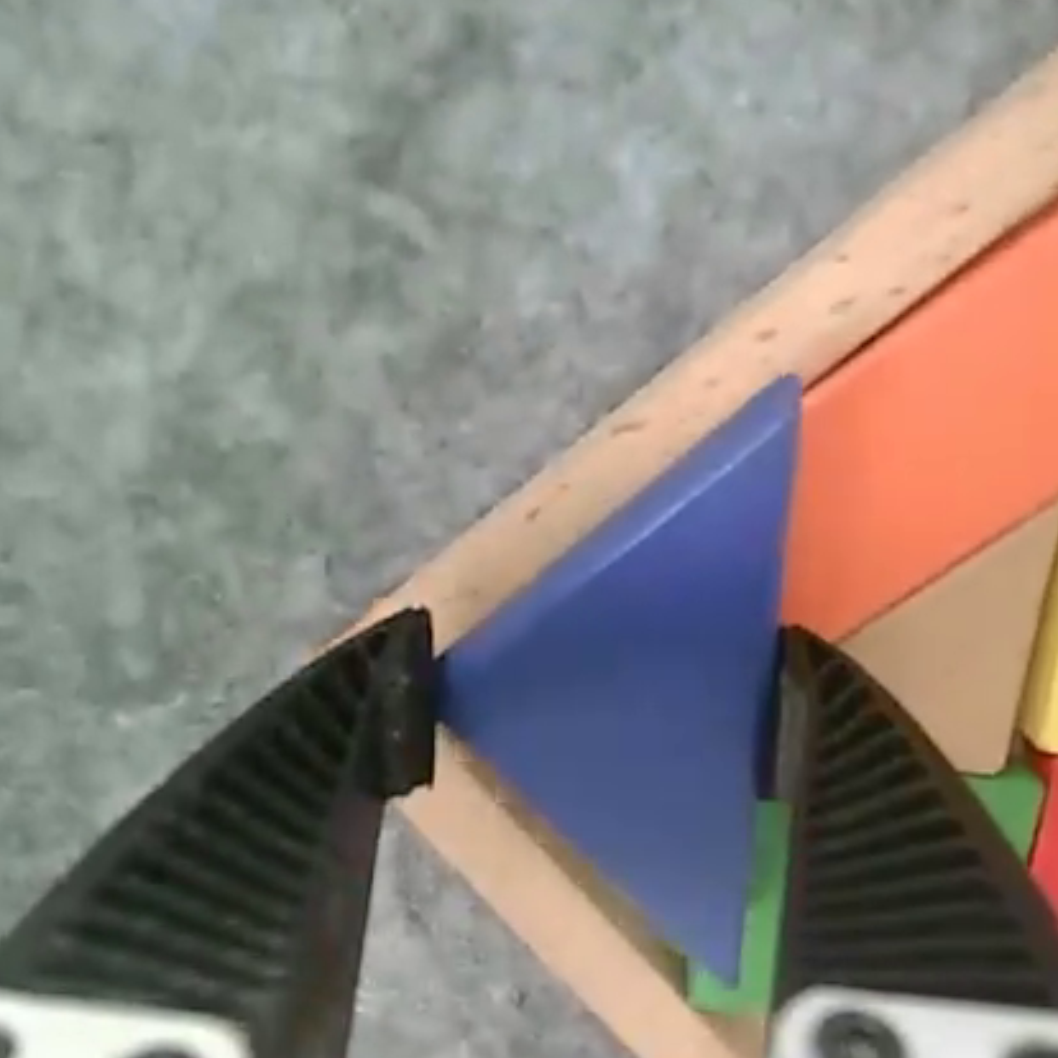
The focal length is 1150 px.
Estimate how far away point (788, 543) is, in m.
0.132
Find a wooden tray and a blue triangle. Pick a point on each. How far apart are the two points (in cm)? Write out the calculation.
Wooden tray: at (946, 182), depth ≈ 12.4 cm
Blue triangle: at (655, 683), depth ≈ 12.3 cm
Gap across the image ≈ 6.2 cm
Depth gap = 12.4 − 12.3 = 0.1 cm
Total distance = √(gap across the image² + depth gap²) = √(6.2² + 0.1²) = 6.2 cm
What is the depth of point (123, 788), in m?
0.148
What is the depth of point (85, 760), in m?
0.147
